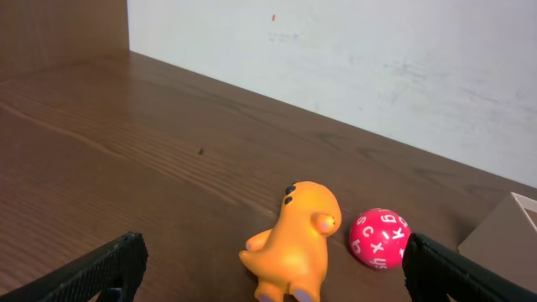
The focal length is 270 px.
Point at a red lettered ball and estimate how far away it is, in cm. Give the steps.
Location: (381, 231)
Edges: (370, 266), (387, 210)
Apparent size = √((387 - 370)² + (266 - 210)²) = 59 px
True size ≈ 6.3 cm
Depth = focal length × true size / apparent size = 270 × 6.3 / 59 = 28.8 cm
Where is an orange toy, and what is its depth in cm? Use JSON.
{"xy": [286, 255], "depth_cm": 22.1}
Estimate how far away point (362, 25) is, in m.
0.51
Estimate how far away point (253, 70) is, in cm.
61.1
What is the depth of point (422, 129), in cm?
56.4
